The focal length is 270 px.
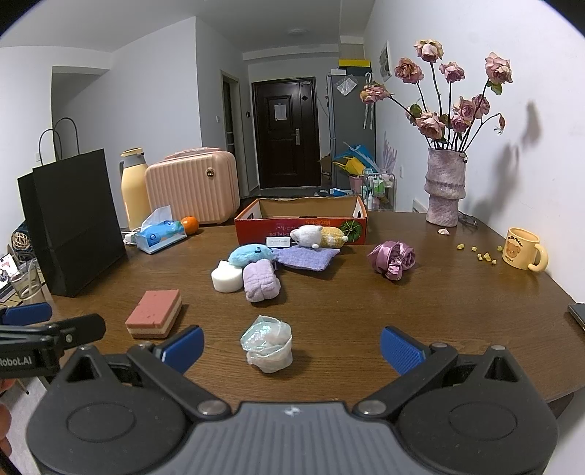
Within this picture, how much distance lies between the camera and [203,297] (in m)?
0.488

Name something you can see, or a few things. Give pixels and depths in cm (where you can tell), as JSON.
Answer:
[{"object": "red box", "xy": [300, 219]}, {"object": "crumpled pouch", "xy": [266, 344], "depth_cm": 30.5}, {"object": "wooden bench", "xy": [365, 311], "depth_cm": 42.3}, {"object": "pink sponge", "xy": [155, 312], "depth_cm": 39.5}, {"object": "purple cloth", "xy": [305, 257], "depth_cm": 53.8}]

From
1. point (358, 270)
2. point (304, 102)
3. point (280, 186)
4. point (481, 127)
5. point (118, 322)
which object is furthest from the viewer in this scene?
point (280, 186)

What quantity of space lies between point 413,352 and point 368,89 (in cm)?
66.8

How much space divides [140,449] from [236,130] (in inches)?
182.76

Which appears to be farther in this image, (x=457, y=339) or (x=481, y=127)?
(x=481, y=127)

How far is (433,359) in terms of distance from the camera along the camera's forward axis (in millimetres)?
76

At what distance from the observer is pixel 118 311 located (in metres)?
0.453

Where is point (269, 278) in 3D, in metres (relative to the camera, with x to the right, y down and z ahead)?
(-0.039, 0.025, 0.450)

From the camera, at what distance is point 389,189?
7.156ft

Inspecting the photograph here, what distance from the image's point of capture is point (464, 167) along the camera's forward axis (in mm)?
667

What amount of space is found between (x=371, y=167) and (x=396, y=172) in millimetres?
463

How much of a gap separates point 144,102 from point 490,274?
11.857ft

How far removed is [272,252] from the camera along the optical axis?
0.571m

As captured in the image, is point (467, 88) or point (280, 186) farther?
point (280, 186)

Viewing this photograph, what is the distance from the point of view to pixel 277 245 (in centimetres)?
59.9

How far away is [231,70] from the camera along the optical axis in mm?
3347

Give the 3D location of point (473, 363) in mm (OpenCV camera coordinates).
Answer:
(61, 34, 73)
